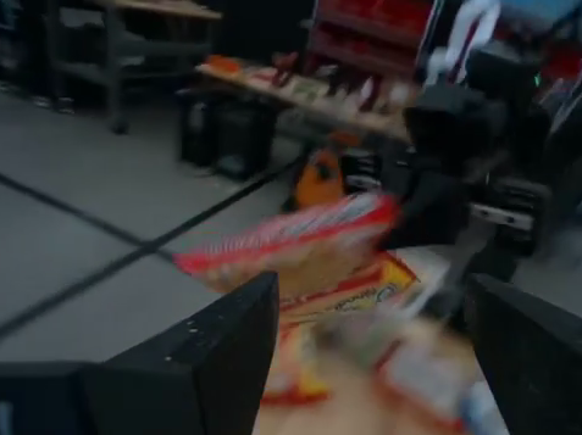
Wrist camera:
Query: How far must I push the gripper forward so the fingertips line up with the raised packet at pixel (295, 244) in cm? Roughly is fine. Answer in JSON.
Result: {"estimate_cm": 14}
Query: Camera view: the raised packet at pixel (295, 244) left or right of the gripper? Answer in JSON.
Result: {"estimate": "left"}
